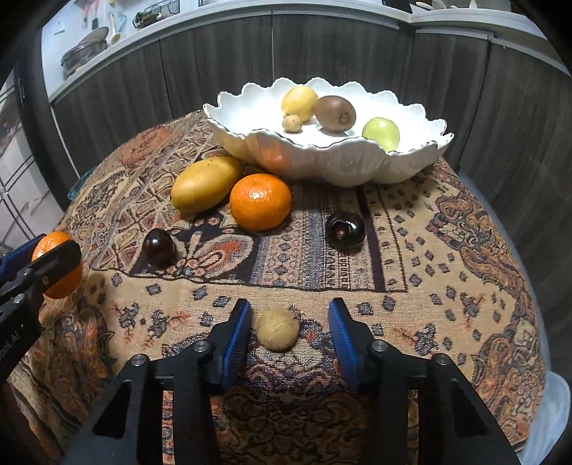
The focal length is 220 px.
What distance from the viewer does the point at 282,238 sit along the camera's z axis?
0.162 m

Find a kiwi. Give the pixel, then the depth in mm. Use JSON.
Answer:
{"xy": [335, 114], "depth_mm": 237}

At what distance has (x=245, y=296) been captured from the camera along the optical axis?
13.1cm

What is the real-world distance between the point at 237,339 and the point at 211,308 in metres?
0.046

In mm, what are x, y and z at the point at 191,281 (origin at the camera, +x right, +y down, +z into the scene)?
(-66, 24, 137)

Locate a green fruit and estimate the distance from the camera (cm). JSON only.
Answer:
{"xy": [381, 132], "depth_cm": 21.0}

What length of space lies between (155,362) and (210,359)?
0.025 meters

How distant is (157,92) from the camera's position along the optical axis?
56.5cm

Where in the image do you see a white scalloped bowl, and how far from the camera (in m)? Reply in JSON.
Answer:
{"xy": [340, 165], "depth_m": 0.142}

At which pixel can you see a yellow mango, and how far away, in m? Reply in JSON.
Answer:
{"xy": [206, 184], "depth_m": 0.162}

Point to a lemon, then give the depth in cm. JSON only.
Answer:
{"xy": [299, 102], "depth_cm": 25.9}

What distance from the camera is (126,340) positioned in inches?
4.13

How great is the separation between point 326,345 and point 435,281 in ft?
0.304

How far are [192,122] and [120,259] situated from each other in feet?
1.016

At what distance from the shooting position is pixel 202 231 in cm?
16.6

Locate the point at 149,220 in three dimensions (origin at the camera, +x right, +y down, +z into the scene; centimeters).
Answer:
(-12.9, -2.4, 17.4)

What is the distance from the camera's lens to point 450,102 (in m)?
0.320

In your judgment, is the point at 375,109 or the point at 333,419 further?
the point at 375,109

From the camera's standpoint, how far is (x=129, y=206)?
0.187 meters

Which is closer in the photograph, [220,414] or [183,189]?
[220,414]

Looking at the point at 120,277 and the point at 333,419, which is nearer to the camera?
the point at 333,419

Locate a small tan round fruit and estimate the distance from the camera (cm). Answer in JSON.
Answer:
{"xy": [278, 329], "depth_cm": 10.0}

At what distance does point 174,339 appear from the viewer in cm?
11.0
